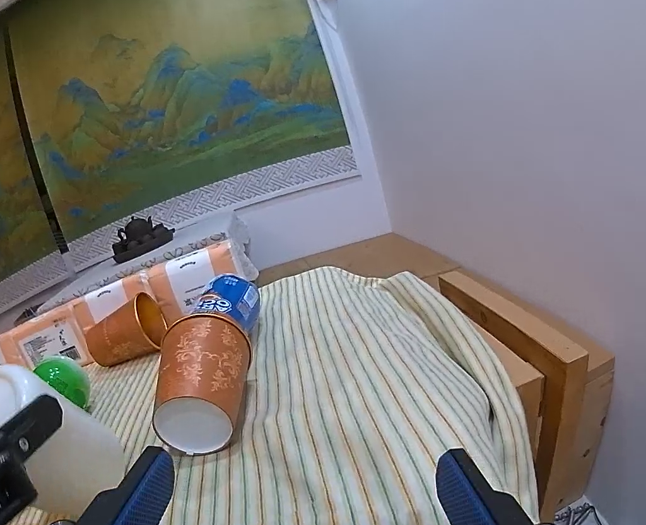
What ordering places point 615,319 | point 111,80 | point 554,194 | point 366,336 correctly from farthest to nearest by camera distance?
point 111,80, point 554,194, point 615,319, point 366,336

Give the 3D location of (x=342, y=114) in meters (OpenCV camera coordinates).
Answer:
(0.099, -0.735, 1.821)

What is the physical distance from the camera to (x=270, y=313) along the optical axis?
425 mm

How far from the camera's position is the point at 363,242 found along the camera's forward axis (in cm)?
191.6

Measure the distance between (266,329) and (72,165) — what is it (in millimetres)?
1777

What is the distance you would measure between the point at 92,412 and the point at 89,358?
0.16 meters

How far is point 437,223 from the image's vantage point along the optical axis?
1.43 m

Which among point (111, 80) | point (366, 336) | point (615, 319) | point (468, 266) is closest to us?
point (366, 336)

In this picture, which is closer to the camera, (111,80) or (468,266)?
(468,266)

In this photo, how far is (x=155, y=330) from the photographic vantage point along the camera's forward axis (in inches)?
17.12

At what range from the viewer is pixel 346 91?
5.888ft

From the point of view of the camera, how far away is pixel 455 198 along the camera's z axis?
4.024 feet

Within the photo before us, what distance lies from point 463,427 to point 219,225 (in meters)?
1.24

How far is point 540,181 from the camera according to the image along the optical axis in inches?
30.76

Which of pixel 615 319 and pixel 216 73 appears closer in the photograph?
pixel 615 319

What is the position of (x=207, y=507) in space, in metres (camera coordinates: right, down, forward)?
(-0.066, 0.136, 0.181)

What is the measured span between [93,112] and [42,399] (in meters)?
1.92

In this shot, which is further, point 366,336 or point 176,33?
point 176,33

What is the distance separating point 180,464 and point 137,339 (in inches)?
8.44

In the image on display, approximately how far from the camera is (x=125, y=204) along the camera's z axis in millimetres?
1714

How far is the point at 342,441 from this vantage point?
20.8 cm

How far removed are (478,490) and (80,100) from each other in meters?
2.10

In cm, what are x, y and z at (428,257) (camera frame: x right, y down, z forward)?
(41.3, -3.1, 150.3)
